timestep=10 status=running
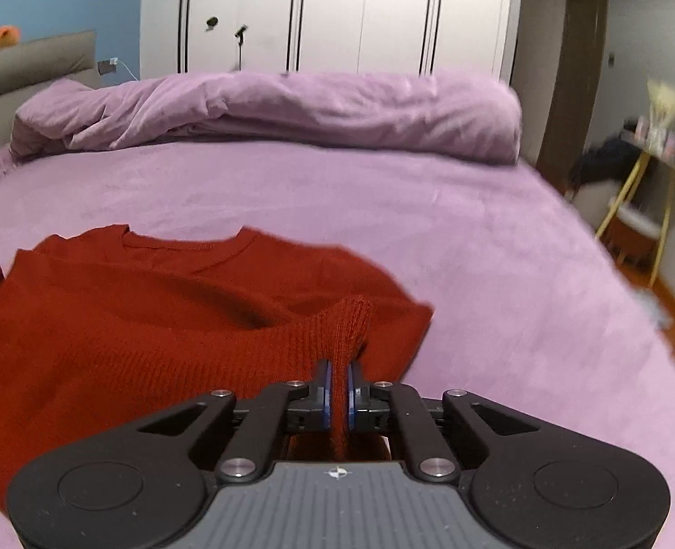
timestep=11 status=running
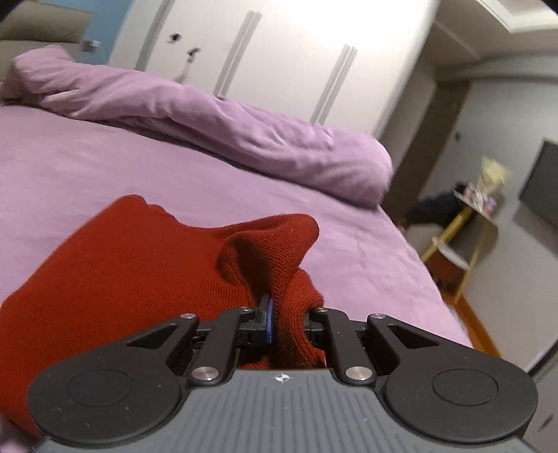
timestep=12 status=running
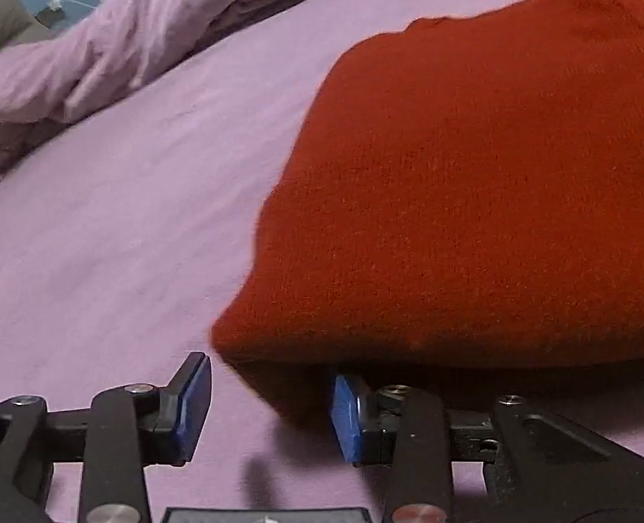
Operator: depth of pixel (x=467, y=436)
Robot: Relative to the camera, pixel (x=467, y=436) sits at a depth of 88mm.
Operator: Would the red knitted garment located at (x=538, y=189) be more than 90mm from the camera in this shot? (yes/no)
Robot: yes
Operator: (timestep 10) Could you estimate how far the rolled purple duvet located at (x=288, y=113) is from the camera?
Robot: The distance from the camera to the rolled purple duvet located at (x=288, y=113) is 681mm.
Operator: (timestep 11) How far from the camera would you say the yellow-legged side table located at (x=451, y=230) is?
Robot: The yellow-legged side table located at (x=451, y=230) appears at a camera distance of 1599mm.
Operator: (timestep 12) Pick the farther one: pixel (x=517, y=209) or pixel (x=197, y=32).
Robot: Between pixel (x=517, y=209) and pixel (x=197, y=32), the greater distance from the camera belongs to pixel (x=197, y=32).
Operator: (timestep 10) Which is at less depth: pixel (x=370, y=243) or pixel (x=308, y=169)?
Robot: The nearer to the camera, of pixel (x=370, y=243) and pixel (x=308, y=169), is pixel (x=370, y=243).
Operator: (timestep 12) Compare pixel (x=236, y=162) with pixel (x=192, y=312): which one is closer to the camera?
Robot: Of pixel (x=236, y=162) and pixel (x=192, y=312), nearest the camera position is pixel (x=192, y=312).
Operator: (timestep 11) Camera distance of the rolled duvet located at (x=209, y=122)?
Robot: Along the camera's viewing axis, the rolled duvet located at (x=209, y=122) is 634mm out.
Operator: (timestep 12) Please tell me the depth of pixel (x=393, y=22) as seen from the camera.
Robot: The estimated depth of pixel (x=393, y=22) from the camera is 444mm.
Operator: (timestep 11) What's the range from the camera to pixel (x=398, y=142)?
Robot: The camera sees pixel (x=398, y=142) at a depth of 3230mm.
